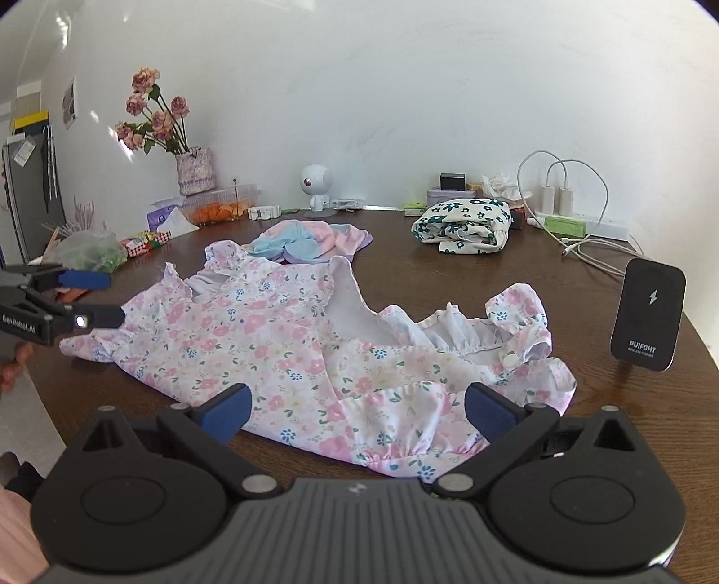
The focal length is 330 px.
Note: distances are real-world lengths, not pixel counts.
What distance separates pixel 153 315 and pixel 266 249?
0.689 feet

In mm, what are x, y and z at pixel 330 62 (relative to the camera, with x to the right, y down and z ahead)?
(-73, -625, 700)

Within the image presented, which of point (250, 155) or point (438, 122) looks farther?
point (250, 155)

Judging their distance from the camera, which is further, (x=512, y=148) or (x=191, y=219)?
(x=191, y=219)

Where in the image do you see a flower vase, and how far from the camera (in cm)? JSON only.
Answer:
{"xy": [196, 171], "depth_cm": 94.9}

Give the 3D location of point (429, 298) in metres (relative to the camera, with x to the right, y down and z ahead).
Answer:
(0.080, -0.006, 0.377)

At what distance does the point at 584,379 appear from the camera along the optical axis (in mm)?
227

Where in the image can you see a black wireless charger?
[650, 315]

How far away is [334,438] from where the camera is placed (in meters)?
0.201

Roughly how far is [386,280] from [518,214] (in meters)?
0.353

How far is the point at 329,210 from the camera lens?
0.833 meters

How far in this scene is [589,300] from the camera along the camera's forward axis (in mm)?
339

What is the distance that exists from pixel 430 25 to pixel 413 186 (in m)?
0.412

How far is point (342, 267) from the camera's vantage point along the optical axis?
372 millimetres

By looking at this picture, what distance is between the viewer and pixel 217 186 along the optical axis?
41.46 inches

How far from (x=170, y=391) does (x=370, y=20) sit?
34.10 inches

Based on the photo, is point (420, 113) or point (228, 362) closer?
point (228, 362)

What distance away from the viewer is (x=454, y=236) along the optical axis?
495mm

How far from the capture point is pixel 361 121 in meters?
0.748
